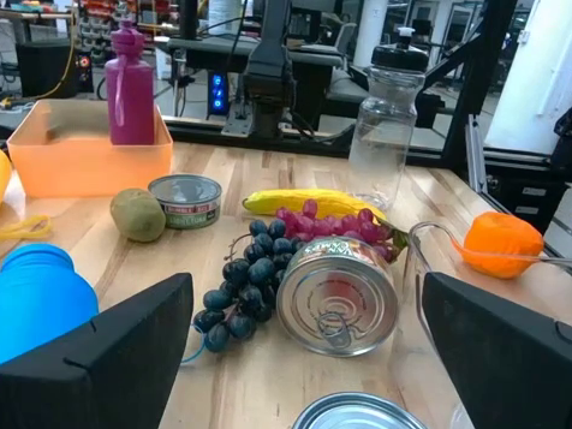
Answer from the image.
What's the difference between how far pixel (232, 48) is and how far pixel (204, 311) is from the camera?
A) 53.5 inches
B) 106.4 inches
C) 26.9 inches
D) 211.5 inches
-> C) 26.9 inches
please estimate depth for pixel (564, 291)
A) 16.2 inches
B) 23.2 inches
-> A) 16.2 inches
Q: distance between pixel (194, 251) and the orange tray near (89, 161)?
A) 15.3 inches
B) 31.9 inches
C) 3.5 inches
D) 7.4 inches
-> D) 7.4 inches
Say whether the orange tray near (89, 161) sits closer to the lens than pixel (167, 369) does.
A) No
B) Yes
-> A) No
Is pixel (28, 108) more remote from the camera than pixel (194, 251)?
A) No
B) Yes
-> B) Yes
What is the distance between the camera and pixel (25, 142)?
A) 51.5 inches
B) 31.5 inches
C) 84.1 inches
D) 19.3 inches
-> D) 19.3 inches
